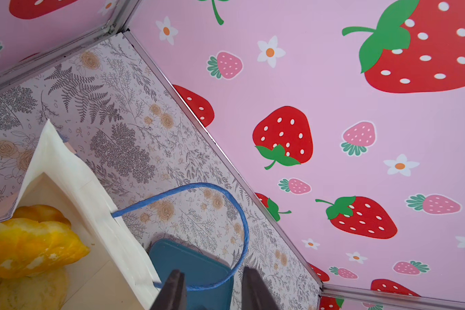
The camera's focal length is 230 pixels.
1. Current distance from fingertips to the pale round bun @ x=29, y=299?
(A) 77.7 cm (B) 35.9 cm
B
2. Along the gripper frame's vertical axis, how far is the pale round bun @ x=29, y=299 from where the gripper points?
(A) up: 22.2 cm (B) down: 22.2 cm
B
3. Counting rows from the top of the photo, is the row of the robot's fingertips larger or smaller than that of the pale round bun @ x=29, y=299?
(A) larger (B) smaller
B
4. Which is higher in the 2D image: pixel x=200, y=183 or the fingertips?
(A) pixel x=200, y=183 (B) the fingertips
A
